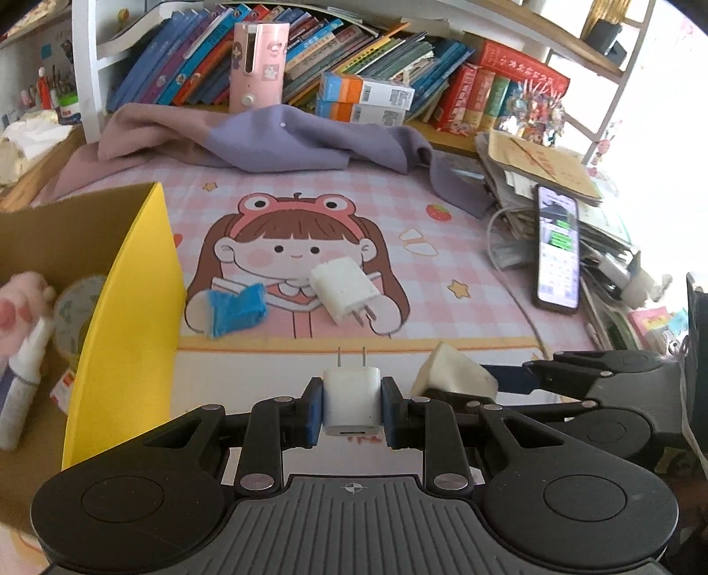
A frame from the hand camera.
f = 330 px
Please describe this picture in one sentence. A black gripper holds a white plug-in charger above a cluttered desk with a pink checked mat showing a cartoon girl, a yellow-sided box on the left, and a row of books at the back.
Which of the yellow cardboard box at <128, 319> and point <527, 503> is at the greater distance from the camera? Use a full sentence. Of the yellow cardboard box at <128, 319> and point <527, 503>, the one farther from the camera is the yellow cardboard box at <128, 319>.
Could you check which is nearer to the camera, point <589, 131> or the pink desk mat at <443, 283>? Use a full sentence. When point <589, 131> and the pink desk mat at <443, 283> are compared by distance to the camera, the closer is the pink desk mat at <443, 283>.
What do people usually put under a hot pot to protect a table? A trivet
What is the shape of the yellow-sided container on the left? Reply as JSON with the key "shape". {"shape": "rectangular box"}
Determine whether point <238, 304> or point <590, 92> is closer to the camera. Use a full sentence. Of point <238, 304> and point <590, 92>, nearest the camera position is point <238, 304>.
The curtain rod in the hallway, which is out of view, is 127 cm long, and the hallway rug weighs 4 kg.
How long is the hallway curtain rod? 127 cm
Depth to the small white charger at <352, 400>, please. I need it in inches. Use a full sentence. Looking through the camera, the small white charger at <352, 400> is about 4.9 in away.
